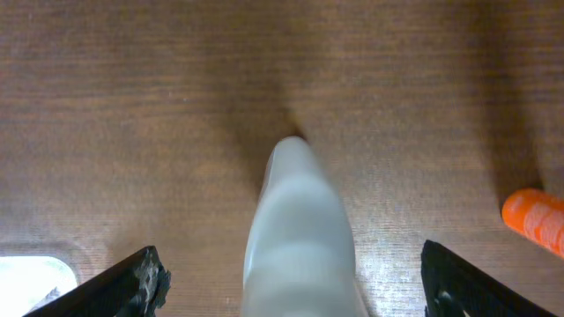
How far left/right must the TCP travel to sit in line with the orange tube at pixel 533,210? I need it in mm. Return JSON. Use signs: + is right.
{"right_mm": 139}
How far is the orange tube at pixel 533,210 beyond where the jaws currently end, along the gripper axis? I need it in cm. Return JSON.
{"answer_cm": 5.9}
